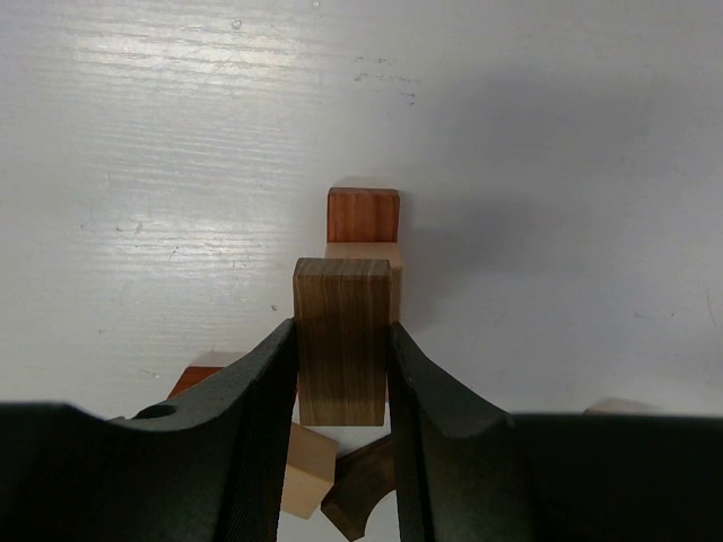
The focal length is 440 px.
[request] If the gripper ignored the item closer to the image's bottom edge, which of the dark brown wooden bar block at (342, 311) or the reddish-brown wooden block at (362, 216) would it pick?
[reply] the reddish-brown wooden block
[request] Reading the picture upward from its lower edge, which comes last, the dark brown wooden bar block at (342, 311) or the reddish-brown wooden block at (362, 216)?
[reply] the reddish-brown wooden block
